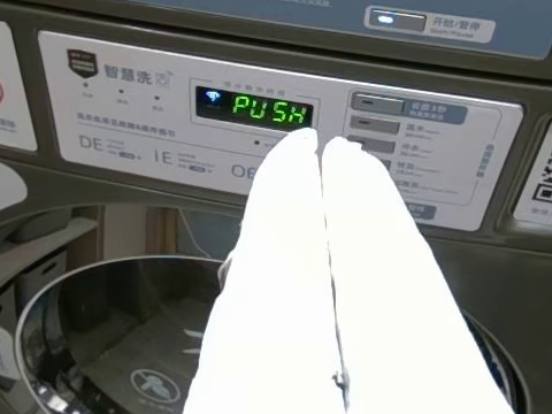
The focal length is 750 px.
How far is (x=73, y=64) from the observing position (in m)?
0.441

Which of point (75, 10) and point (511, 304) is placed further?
point (511, 304)

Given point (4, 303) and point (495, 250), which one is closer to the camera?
point (495, 250)

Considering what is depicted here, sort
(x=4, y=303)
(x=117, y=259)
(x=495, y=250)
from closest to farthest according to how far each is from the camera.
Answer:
(x=495, y=250) < (x=117, y=259) < (x=4, y=303)

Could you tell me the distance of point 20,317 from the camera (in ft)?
2.254

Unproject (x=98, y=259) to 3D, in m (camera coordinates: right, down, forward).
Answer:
(-0.143, 0.042, 0.603)

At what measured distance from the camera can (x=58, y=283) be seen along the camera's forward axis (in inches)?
25.50

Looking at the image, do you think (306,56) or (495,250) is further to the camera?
(495,250)

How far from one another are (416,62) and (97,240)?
29.8cm

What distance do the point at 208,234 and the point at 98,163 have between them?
9.8 centimetres

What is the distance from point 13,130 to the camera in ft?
1.618

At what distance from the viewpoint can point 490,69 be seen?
39.7 centimetres

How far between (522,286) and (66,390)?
0.486 m

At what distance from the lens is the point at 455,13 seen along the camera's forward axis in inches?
14.76

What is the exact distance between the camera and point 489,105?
414mm

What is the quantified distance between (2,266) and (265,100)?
328mm

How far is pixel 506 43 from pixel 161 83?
19.0 centimetres

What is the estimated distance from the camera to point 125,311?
2.239 feet

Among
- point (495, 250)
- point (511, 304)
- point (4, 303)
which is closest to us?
point (495, 250)

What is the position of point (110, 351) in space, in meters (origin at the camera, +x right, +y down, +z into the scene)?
(-0.162, 0.141, 0.733)

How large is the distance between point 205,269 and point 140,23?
0.789 ft

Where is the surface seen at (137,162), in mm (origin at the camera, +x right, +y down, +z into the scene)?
(-90, -29, 490)

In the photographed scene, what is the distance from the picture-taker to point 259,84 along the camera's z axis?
1.398 ft
